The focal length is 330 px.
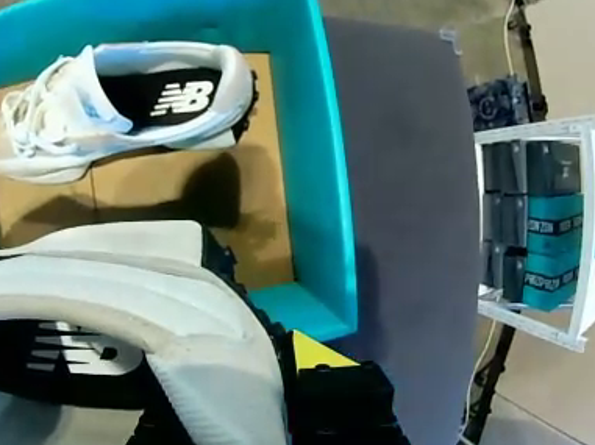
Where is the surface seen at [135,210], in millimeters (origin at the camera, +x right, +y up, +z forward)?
(-169, 12, 314)

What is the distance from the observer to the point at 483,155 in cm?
125.9

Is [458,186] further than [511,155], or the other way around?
[511,155]

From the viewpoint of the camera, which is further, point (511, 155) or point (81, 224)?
point (511, 155)

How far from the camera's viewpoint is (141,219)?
31.6cm

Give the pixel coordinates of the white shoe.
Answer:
[63, 345]

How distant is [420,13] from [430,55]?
125.0cm

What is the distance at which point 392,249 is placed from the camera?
0.420 meters

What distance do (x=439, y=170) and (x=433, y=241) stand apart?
3.94 inches

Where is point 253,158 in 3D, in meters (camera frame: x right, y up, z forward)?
(-0.047, 0.069, 0.349)

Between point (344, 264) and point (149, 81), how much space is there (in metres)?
0.241

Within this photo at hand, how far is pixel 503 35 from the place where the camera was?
4.999ft

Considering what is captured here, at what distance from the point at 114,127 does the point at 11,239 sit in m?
0.228

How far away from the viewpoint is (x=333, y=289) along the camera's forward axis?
0.271 meters

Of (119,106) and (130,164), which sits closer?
(119,106)

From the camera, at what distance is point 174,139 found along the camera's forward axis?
0.243 m

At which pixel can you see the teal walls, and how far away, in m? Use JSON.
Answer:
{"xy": [319, 141], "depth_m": 0.256}

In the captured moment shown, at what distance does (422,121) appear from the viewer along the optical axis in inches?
16.59

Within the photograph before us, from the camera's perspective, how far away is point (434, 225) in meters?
0.440
